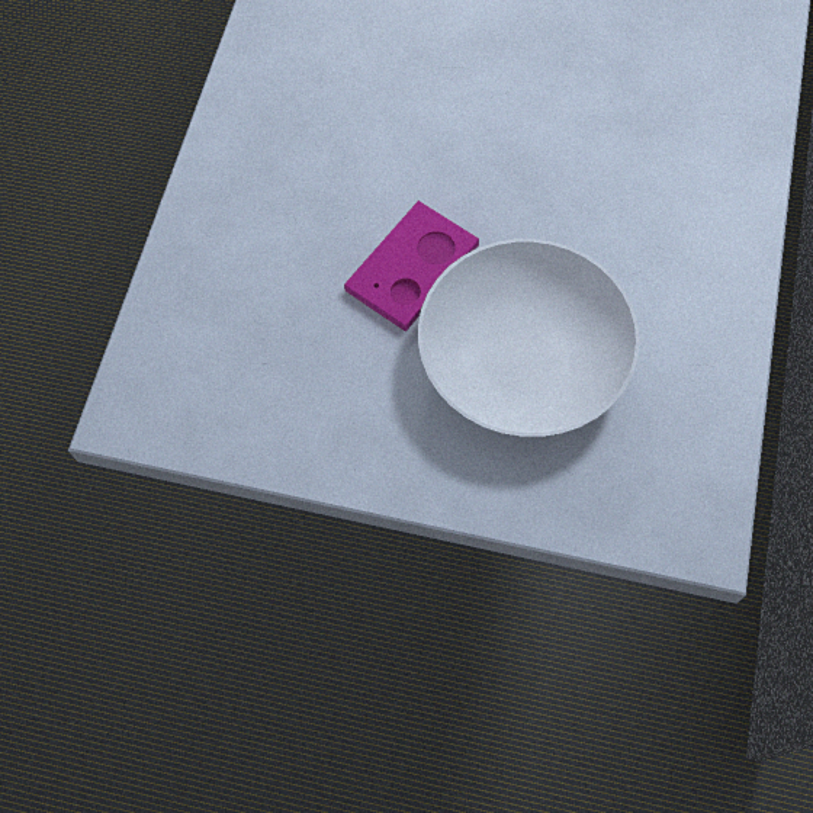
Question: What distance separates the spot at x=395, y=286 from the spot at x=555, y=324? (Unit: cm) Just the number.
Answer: 14

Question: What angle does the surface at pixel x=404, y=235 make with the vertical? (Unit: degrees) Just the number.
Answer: 90

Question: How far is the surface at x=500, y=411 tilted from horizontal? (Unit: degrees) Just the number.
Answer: 33

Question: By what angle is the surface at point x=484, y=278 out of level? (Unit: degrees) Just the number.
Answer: 45

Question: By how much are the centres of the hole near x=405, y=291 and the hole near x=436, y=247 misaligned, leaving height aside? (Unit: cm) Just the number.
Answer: 5

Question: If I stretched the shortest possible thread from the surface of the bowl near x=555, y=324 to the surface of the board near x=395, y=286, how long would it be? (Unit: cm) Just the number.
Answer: 2

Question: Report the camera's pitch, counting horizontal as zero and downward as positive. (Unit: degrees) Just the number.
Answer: 67

